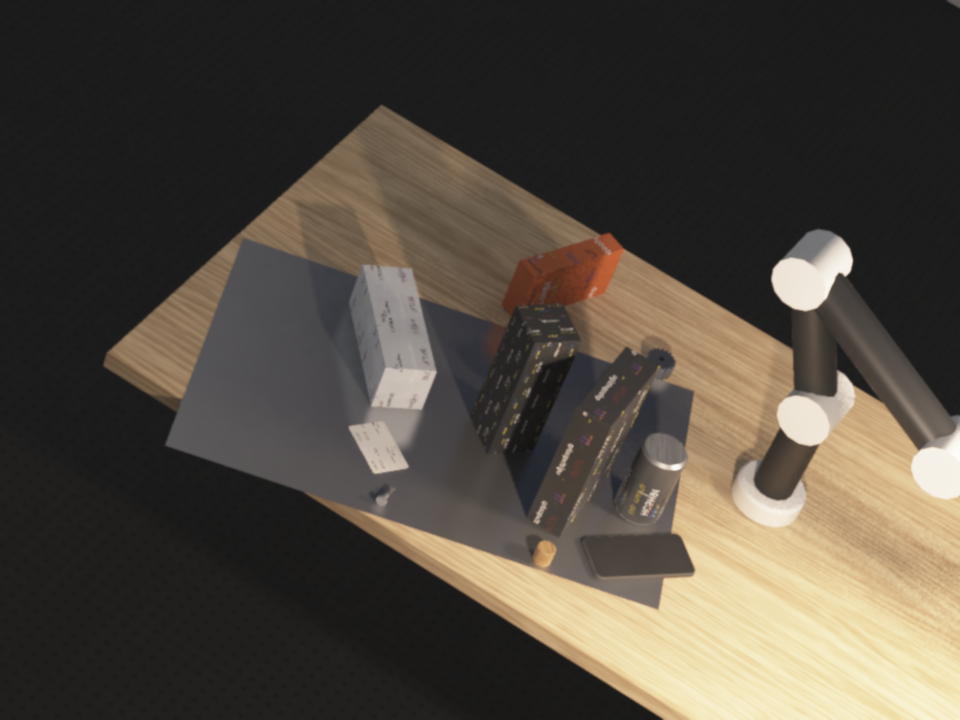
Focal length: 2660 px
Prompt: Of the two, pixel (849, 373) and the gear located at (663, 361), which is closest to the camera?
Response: the gear located at (663, 361)

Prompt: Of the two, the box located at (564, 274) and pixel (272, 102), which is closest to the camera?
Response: the box located at (564, 274)

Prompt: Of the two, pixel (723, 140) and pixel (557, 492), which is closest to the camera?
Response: pixel (557, 492)

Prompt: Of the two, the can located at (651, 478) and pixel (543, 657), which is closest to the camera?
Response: the can located at (651, 478)

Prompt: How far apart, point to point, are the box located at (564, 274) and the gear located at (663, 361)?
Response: 19 cm

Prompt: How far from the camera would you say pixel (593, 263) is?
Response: 387 cm

